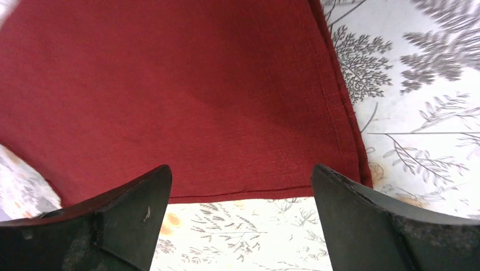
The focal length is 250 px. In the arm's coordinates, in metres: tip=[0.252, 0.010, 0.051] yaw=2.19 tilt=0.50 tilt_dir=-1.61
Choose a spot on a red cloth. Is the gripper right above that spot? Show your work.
Red cloth: at (194, 84)
Spot straight below the gripper: (268, 127)
Error right in the image ≈ -0.063 m
Error up in the image ≈ 0.027 m
Image right, in the arm's axes = (cos(yaw), sin(yaw)) = (cos(2.19), sin(2.19)) = (-0.580, 0.814)
Image up, in the arm's axes = (-sin(yaw), cos(yaw)) = (-0.814, -0.580)
Move = error right · image right + error up · image up = -0.063 · (-0.580, 0.814) + 0.027 · (-0.814, -0.580) = (0.015, -0.067) m
Target = tip + move = (0.252, 0.010) + (0.015, -0.067) = (0.267, -0.057) m
Distance to move = √(0.015² + (-0.067)²) = 0.069 m
Lined up (within 0.02 m)? 0.069 ≥ 0.02, so no
